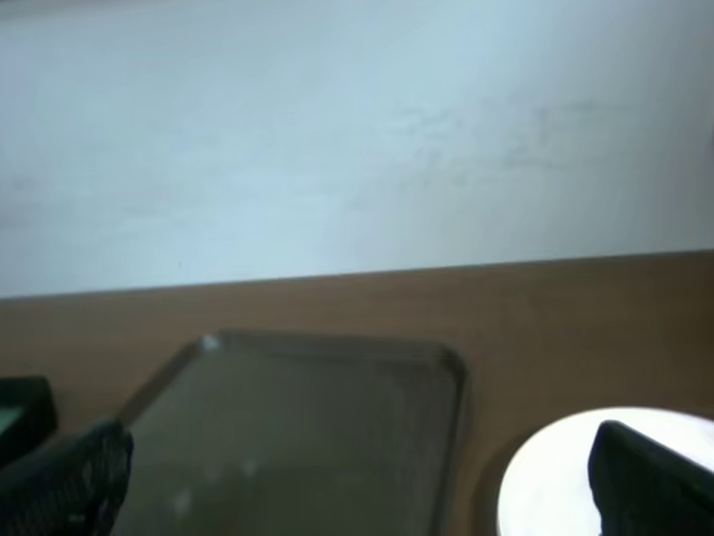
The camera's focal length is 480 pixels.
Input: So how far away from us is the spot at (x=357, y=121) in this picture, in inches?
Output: The depth is 23.1 in.
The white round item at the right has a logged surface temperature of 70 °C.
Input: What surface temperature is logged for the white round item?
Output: Its logged surface temperature is 70 °C.
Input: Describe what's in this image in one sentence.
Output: A blurry wrist-camera view shows a dark rectangular tray and a round white plate on a brown table against a pale wall, with dark gripper fingers at the lower corners and part of a black and green object at the left edge.
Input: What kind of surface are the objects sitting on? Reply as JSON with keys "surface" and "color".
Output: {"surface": "tabletop", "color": "brown"}
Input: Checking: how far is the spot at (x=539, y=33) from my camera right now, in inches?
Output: The depth is 20.8 in.
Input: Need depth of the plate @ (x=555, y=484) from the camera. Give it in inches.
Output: The camera is 12.3 in from the plate @ (x=555, y=484).
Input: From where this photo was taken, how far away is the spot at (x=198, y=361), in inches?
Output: The camera is 20.3 in from the spot at (x=198, y=361).
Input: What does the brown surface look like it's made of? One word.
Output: Wood
